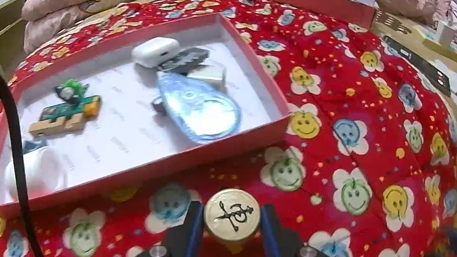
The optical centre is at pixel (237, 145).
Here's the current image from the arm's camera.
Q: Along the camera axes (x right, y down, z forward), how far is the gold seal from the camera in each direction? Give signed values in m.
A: (0.002, 0.034, 0.113)
